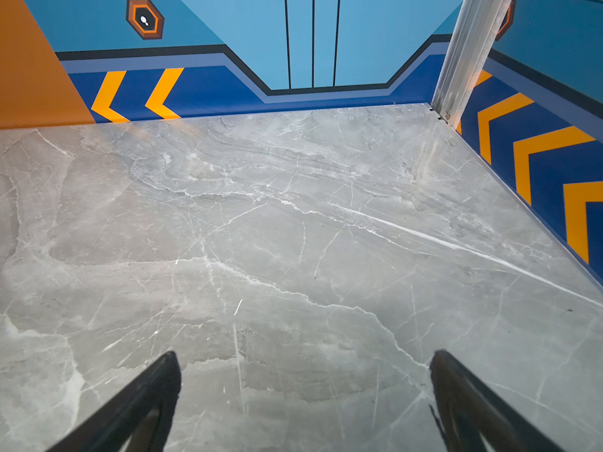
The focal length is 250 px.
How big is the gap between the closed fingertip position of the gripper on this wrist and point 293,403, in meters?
0.074

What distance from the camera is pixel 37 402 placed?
0.156 m

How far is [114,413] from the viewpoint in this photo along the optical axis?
6.8 centimetres

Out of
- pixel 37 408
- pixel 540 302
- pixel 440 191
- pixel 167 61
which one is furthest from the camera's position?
pixel 167 61

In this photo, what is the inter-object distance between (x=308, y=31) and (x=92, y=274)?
0.380 m

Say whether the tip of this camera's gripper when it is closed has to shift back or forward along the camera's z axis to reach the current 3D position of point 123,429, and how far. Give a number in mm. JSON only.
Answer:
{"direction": "back", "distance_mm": 27}

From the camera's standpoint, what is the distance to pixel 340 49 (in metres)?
0.379

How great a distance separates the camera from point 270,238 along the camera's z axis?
232 mm

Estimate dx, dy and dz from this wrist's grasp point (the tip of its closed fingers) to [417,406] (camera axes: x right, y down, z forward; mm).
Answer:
(66, 50, 53)

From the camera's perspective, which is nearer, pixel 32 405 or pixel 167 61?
pixel 32 405

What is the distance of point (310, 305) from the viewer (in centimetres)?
19.1

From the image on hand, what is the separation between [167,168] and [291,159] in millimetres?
149

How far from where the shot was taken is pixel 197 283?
205 mm

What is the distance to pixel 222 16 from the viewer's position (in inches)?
13.35

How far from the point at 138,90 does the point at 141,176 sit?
185 mm

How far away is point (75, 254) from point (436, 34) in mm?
522

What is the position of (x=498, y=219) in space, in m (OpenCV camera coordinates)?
(0.190, -0.006, 0.240)

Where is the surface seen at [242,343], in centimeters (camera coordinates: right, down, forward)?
(-4.0, 7.4, 17.4)

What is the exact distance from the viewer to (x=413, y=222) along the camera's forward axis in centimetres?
24.0

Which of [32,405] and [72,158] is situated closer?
[32,405]

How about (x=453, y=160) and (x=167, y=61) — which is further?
(x=167, y=61)

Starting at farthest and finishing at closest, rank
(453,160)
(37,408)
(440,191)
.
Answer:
(453,160) → (440,191) → (37,408)

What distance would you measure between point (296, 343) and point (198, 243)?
4.79 inches

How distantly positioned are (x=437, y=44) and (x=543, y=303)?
37.5cm

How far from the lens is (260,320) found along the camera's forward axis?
0.184 meters

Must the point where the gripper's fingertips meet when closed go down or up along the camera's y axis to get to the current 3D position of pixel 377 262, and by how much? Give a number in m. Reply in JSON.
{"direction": "up", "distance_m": 0.020}

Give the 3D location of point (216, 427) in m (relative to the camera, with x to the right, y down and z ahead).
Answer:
(-0.048, 0.106, 0.145)
